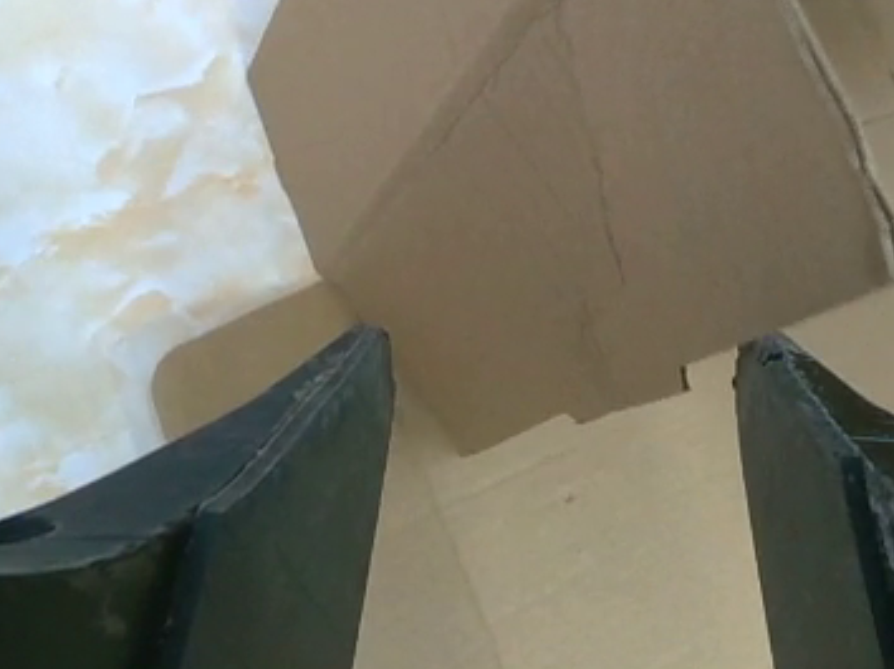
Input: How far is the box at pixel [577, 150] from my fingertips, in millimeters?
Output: The Euclidean distance from the gripper fingertips to the box at pixel [577, 150] is 33 mm.
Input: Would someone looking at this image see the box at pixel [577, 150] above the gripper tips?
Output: Yes.
